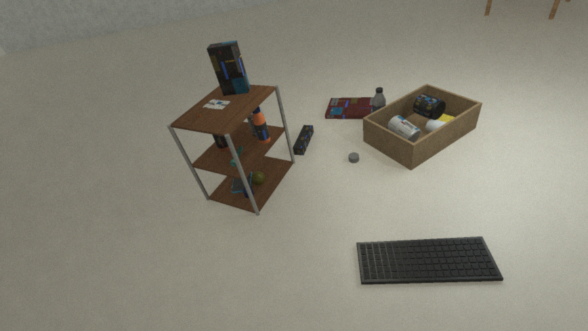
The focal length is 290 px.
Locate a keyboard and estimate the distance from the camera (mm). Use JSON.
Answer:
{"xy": [426, 261], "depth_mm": 816}

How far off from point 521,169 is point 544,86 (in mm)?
629

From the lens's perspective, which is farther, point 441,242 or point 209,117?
point 209,117

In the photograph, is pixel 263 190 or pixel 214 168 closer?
pixel 214 168

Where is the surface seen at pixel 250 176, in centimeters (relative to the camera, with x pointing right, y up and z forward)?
(-18.1, -4.5, 122.1)

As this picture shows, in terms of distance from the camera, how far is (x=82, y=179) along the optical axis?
4.743 feet

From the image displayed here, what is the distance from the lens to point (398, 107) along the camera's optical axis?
1.29m

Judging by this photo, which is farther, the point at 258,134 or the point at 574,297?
the point at 258,134

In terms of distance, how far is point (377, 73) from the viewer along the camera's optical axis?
5.724ft

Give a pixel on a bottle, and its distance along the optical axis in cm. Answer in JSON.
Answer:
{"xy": [260, 126], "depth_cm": 103.8}

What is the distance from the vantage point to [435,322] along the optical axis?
2.348ft

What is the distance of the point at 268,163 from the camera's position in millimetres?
1278

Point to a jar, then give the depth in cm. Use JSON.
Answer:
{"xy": [428, 106], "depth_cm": 117.0}

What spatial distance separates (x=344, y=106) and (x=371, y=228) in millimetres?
741

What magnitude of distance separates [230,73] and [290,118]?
587mm

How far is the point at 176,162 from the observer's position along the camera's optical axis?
1.42 m

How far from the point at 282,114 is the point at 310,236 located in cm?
45.3

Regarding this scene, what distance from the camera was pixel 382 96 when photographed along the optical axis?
1.27m

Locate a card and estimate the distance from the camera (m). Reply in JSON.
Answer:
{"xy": [216, 104], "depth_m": 1.002}

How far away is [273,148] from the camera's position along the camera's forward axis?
4.476 feet

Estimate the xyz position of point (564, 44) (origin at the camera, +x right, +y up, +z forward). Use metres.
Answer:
(1.495, 0.669, 1.624)
